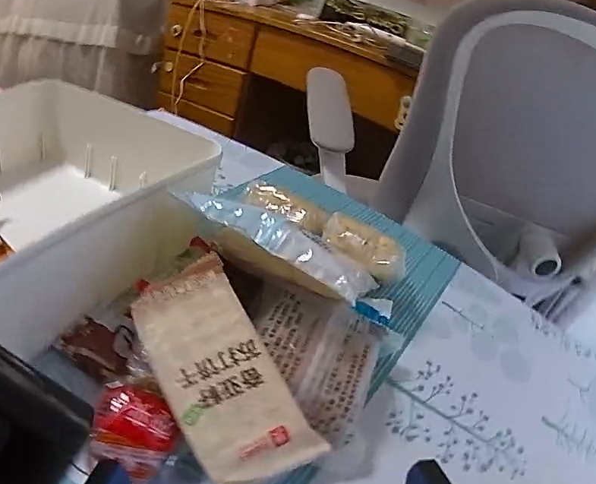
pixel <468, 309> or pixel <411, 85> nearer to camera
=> Pixel <468, 309> is closest.
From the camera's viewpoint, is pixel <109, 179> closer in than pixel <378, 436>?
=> No.
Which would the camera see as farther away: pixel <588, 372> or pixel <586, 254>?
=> I think pixel <586, 254>.
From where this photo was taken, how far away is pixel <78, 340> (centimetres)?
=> It's 25.8 cm away.
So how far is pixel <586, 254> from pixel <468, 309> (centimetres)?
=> Best guess: 36.4 cm.
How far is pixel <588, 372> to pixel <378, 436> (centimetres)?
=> Somewhere around 28.1 cm.
